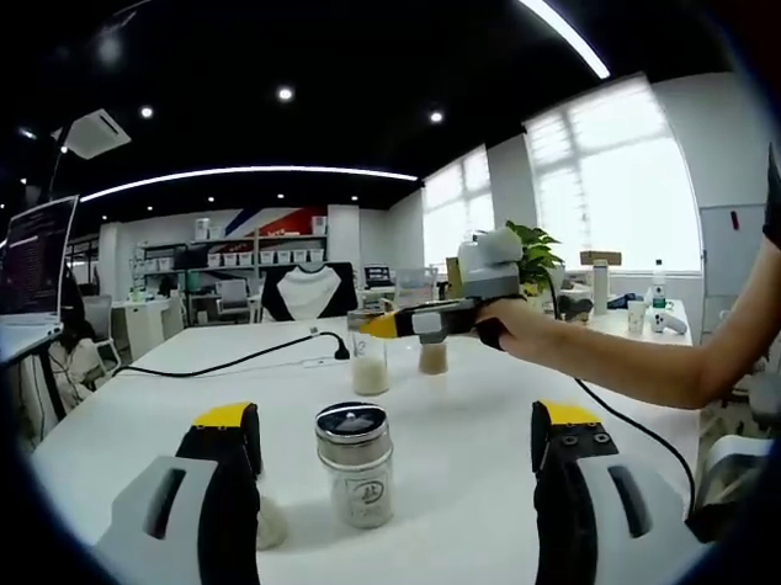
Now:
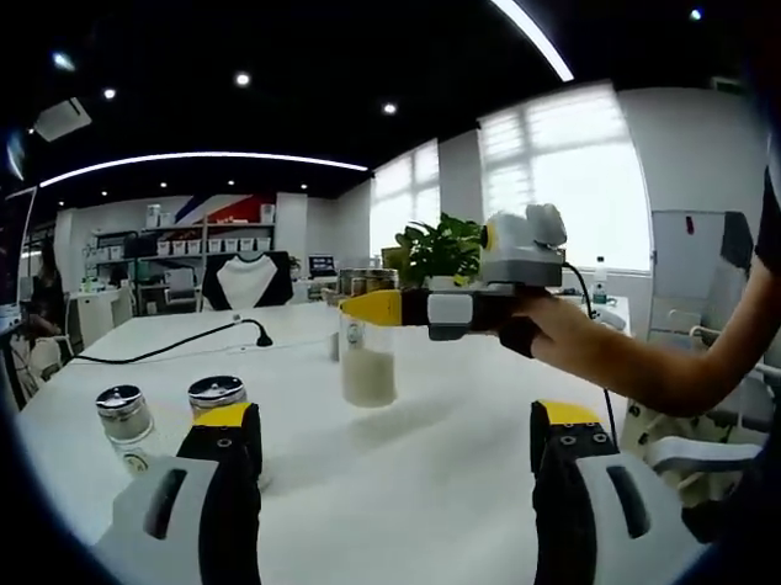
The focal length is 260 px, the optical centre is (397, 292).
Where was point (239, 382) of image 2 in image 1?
[380, 407]
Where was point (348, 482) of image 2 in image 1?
[477, 496]
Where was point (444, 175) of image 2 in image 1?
[495, 182]
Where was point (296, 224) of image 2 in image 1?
[349, 235]
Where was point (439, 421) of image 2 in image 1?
hidden
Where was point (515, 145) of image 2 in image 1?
[563, 148]
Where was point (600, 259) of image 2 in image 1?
[658, 262]
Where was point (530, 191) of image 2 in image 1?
[581, 194]
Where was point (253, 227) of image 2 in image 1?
[305, 239]
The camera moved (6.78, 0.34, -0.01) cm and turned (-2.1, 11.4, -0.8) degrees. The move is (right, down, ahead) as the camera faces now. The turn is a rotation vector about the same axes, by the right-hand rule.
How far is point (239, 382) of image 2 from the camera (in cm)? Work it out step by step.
Match in image 1: (380, 407)
Lens distortion: too large to triangulate
Estimated depth: about 14.7 cm
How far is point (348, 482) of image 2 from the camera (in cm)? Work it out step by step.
Match in image 1: (477, 496)
Lens distortion: too large to triangulate
Estimated depth: about 16.3 cm
